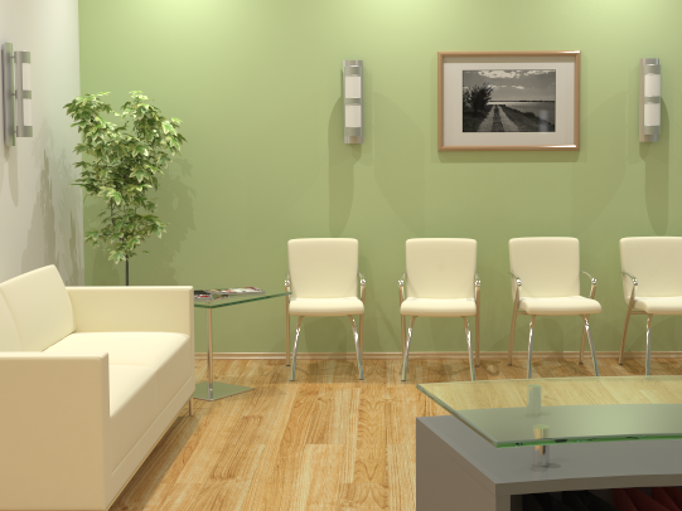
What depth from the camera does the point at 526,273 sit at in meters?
7.67

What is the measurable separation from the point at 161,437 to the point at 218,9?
11.3 ft

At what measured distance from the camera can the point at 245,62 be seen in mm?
7823

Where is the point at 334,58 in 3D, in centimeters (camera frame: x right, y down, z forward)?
(-4, -138, 780)

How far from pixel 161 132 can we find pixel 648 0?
11.6ft

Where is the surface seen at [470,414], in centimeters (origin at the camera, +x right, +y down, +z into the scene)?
(20, 25, 174)

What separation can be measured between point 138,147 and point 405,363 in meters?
2.22

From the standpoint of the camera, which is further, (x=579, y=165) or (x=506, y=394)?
(x=579, y=165)

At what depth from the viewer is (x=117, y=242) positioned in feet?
26.2

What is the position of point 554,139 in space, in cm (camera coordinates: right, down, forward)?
(150, -82, 779)

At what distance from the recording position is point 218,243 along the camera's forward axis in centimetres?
796

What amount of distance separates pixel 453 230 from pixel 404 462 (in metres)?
2.75

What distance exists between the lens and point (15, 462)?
4369mm

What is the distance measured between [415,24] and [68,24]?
2.37 metres

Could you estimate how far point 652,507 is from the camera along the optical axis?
1.77 metres

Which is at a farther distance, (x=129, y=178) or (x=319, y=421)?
(x=129, y=178)

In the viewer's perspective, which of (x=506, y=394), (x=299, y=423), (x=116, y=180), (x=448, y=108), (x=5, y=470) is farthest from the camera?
(x=448, y=108)

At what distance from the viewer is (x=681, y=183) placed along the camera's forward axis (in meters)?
7.80

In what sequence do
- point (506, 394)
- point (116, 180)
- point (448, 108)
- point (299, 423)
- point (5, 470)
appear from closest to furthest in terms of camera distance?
point (506, 394) → point (5, 470) → point (299, 423) → point (116, 180) → point (448, 108)

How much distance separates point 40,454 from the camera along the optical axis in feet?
14.3

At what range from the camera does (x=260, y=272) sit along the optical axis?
7971mm

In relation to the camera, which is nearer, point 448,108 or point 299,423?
point 299,423

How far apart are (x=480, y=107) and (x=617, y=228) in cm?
129
